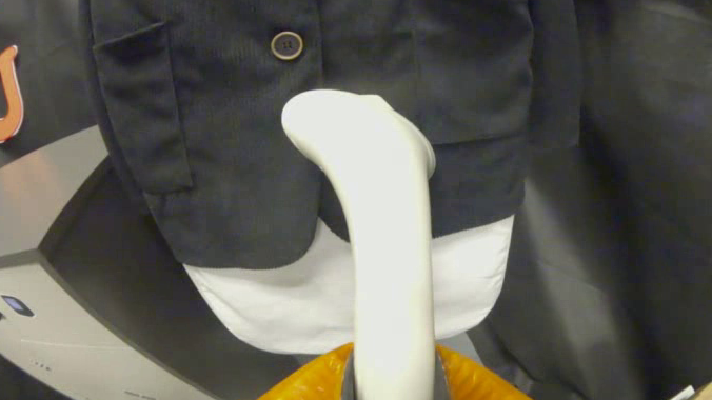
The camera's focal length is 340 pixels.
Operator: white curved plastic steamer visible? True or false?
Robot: true
